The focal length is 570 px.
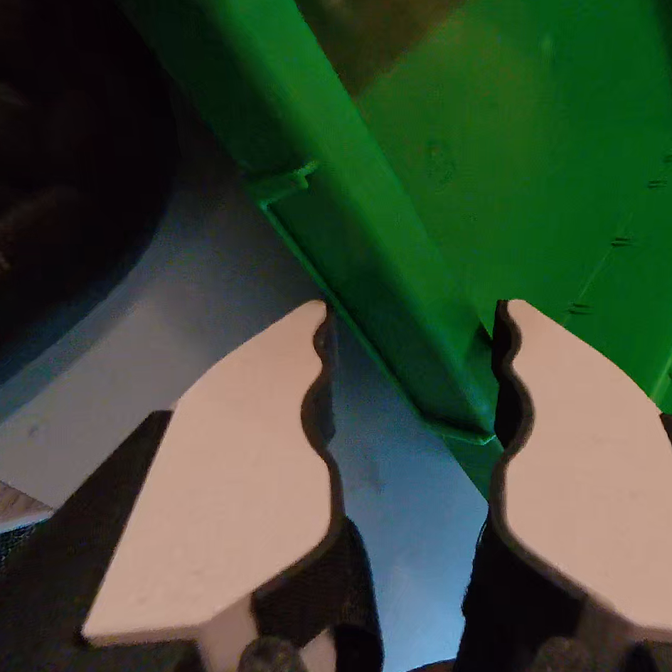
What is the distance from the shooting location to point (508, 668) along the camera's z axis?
0.519 feet

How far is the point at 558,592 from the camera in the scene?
0.063 m

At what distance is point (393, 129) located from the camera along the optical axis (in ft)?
0.559

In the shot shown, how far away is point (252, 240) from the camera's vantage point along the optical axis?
152 millimetres

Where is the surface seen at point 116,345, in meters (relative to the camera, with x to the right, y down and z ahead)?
(-0.046, 0.002, 0.134)

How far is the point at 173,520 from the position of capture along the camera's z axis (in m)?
0.078

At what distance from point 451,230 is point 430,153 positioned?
0.083 feet

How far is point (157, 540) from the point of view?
0.248 feet

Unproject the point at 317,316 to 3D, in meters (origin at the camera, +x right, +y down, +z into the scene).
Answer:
(-0.003, -0.004, 0.120)

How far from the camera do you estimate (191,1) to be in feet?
0.299

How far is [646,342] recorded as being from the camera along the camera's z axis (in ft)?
0.638

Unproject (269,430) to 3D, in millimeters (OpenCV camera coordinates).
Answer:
(-9, 15, 91)

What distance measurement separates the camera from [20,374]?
12.4 centimetres
